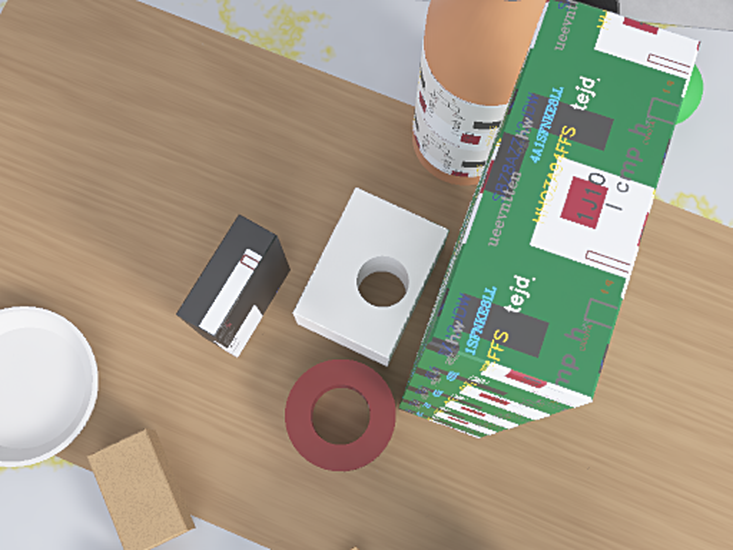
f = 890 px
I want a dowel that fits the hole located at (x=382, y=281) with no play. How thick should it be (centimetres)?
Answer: 2.8 centimeters
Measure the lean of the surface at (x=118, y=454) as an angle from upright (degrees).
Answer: 90°
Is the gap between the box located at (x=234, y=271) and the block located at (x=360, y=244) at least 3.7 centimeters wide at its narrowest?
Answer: nope
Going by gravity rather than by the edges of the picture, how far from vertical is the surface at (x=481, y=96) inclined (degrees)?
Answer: 0°
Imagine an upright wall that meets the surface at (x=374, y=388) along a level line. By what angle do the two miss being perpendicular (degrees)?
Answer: 0°
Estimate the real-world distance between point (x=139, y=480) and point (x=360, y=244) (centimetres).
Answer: 16.9 centimeters
